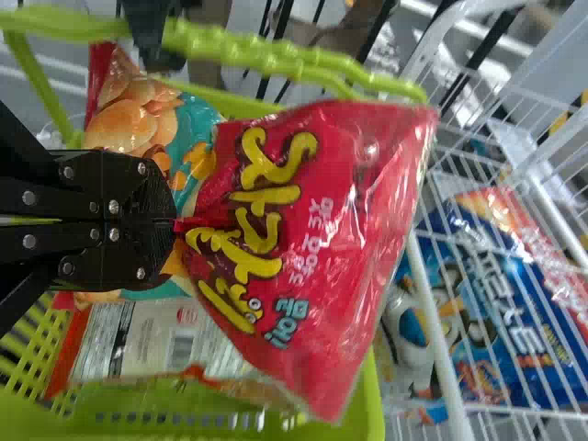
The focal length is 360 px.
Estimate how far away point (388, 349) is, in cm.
50.1
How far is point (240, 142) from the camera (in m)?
0.20
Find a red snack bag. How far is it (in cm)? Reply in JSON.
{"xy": [312, 231], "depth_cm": 16.4}
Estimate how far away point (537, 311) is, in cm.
39.8
